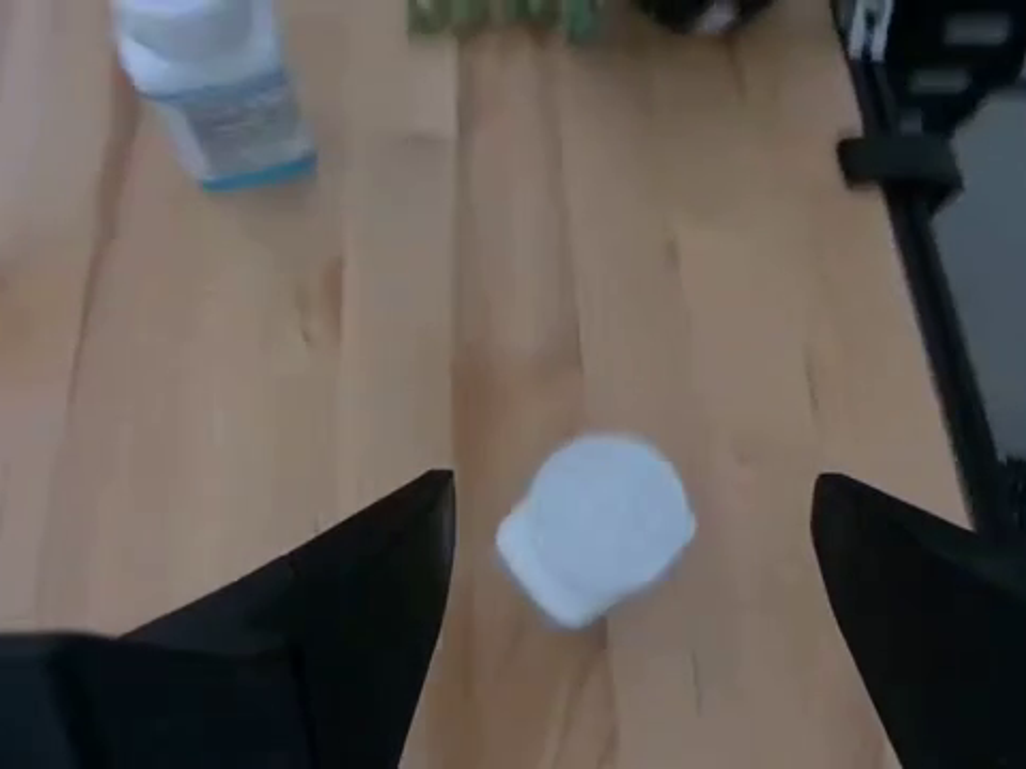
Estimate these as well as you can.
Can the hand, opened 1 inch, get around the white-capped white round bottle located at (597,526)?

no

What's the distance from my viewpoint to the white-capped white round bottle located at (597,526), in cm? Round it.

Looks like 17 centimetres.

